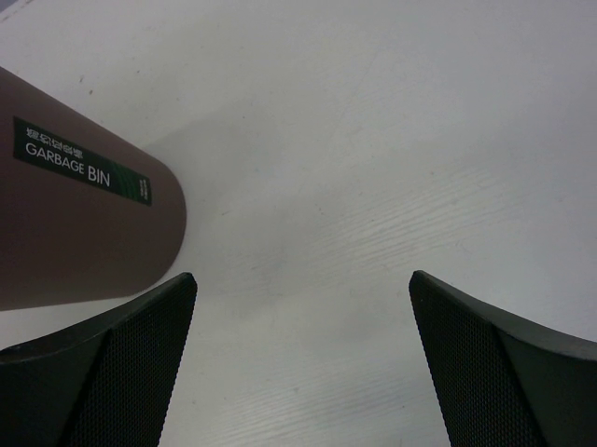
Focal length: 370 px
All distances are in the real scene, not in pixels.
### Length of the straight line joining pixel [387, 27] and pixel [225, 19]?
0.180 metres.

### Length of the straight line joining pixel [275, 21] and pixel [536, 57]?
0.247 metres.

### Length of the straight line joining pixel [200, 36] and pixel [144, 386]?
0.406 metres.

### In this image, is pixel [387, 27] over 0.51 metres away from the camera? (yes/no)
No.

